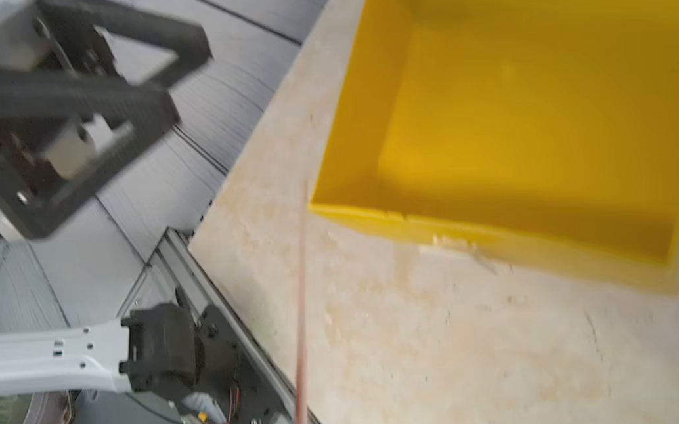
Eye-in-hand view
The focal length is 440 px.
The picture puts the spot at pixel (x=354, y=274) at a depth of 489 mm.
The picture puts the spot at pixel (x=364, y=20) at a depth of 290 mm.
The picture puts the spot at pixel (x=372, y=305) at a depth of 463 mm.
